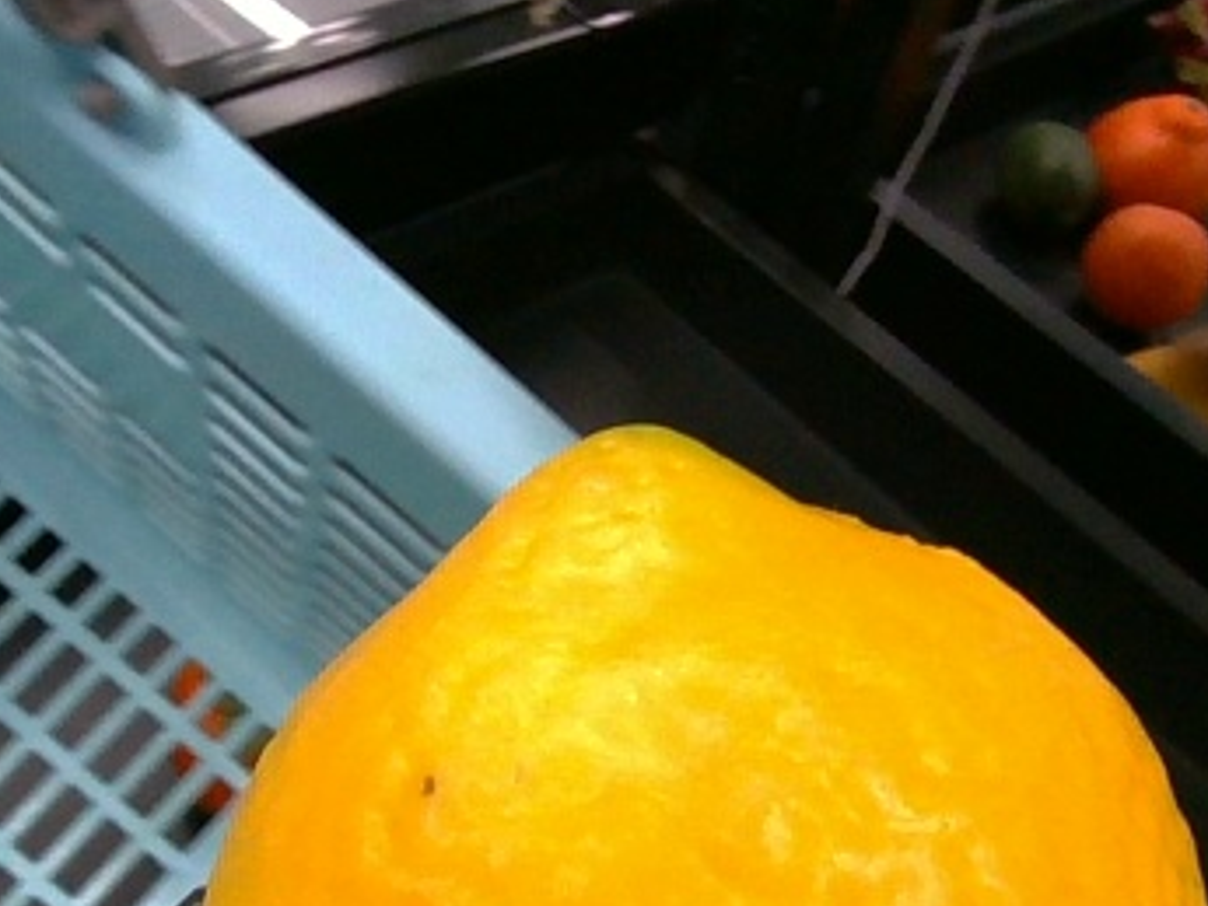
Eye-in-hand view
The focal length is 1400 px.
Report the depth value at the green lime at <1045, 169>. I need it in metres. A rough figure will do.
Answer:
0.92 m
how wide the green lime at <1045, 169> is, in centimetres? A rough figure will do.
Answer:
6 cm
